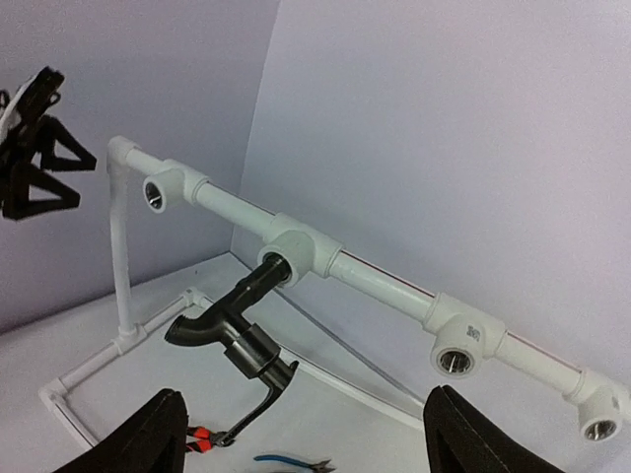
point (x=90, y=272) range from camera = 60 cm
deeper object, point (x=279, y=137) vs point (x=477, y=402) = point (x=279, y=137)
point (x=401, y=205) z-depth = 57 cm
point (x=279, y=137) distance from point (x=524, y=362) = 63 cm
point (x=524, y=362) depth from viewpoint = 21 cm
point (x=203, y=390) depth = 53 cm
